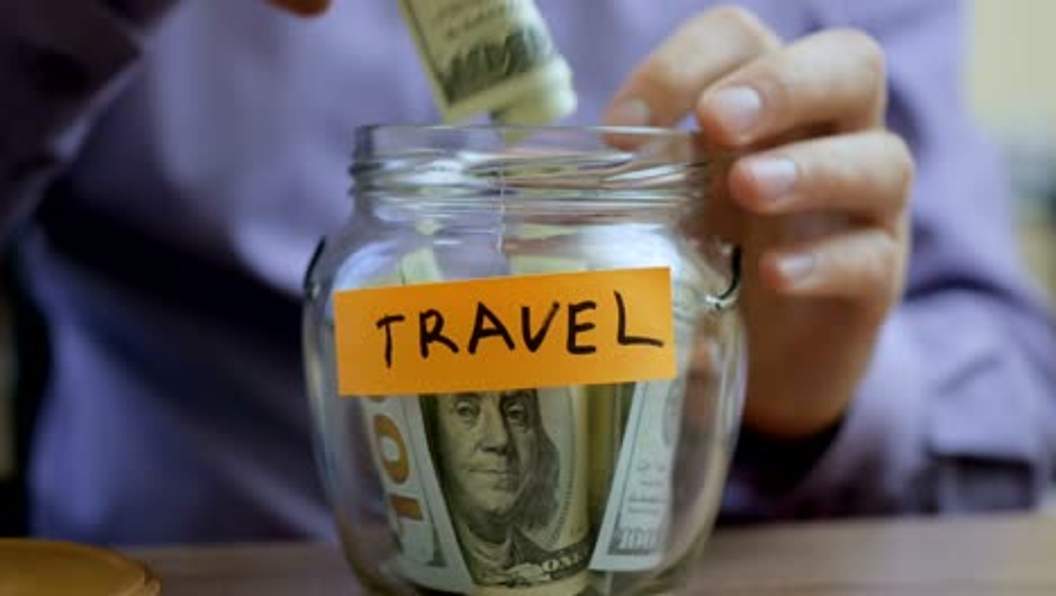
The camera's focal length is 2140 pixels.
1. In this picture, how far from the camera is the orange label? Give it in cm.
~47.1 cm
2. In this picture, how far from the camera is the jar neck? Give it in cm.
~48.1 cm
3. In this picture, how far from the camera is pixel (x=707, y=472)? Give it in cm.
~53.2 cm
4. In this picture, how far from the camera is the us dollar bill at (x=648, y=457)? Give it in cm.
~49.1 cm
